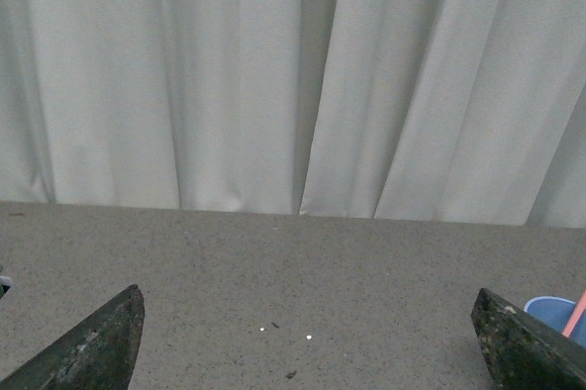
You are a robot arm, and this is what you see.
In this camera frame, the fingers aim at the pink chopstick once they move down.
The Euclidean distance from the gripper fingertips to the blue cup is 15 inches.
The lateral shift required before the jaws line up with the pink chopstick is 11 inches right.
